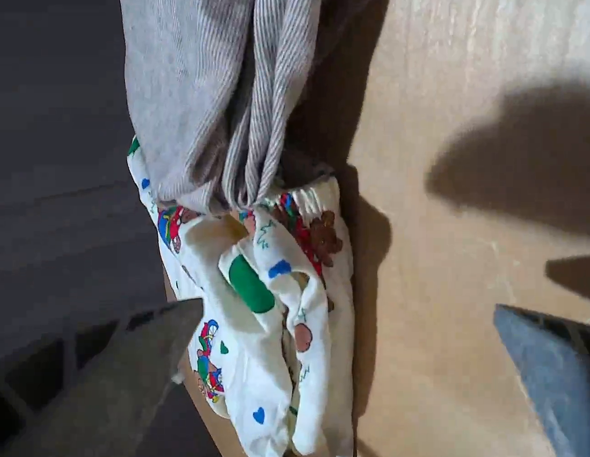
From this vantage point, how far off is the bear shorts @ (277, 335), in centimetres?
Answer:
20.2 cm
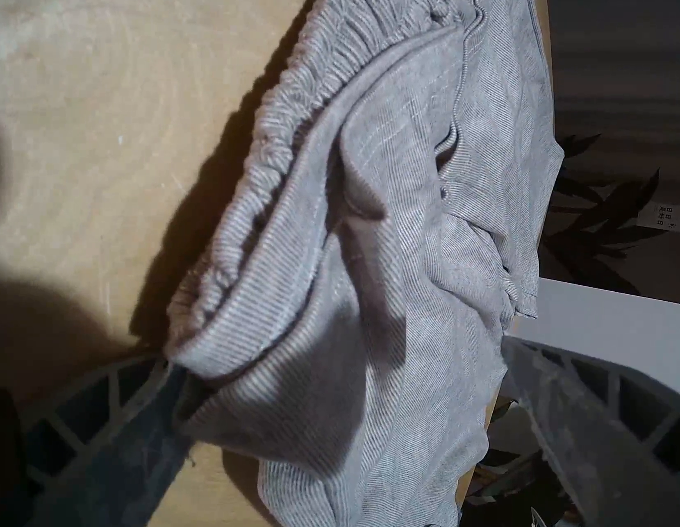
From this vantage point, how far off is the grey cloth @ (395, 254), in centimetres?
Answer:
12.9 cm
